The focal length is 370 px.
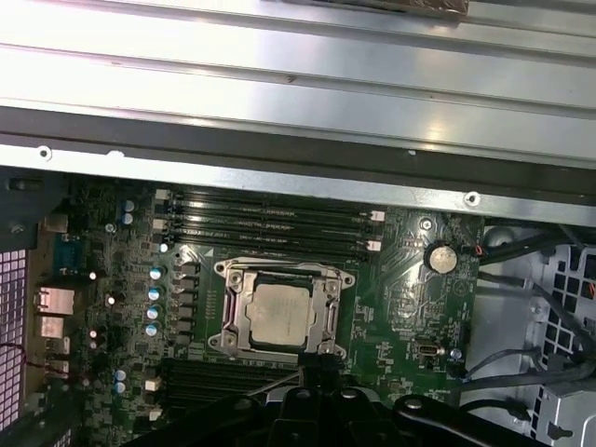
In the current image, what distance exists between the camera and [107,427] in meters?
0.28

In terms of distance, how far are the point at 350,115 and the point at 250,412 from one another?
241 mm

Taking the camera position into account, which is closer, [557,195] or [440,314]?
[557,195]

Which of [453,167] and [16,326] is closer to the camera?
[453,167]

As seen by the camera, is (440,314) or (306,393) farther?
(440,314)

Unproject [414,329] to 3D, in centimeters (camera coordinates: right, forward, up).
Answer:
(8.9, 27.9, -7.7)

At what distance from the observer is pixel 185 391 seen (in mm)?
275

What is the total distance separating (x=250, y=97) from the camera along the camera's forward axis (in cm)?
28.9

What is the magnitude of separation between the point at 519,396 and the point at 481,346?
53 mm

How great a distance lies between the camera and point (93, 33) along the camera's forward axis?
0.28 meters

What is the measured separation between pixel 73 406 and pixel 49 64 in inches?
10.33

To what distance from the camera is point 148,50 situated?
11.14 inches

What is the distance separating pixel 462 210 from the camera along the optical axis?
0.12m

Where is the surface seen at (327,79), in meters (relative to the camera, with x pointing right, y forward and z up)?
(0.023, 0.290, 0.117)

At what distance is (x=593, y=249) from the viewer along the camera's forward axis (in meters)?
0.25

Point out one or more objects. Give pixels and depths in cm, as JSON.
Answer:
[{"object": "cpu", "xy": [281, 314], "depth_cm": 26.8}, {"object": "coin battery", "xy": [440, 258], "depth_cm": 26.9}]

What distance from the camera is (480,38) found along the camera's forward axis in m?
0.29

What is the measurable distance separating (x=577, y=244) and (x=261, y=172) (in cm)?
25.6
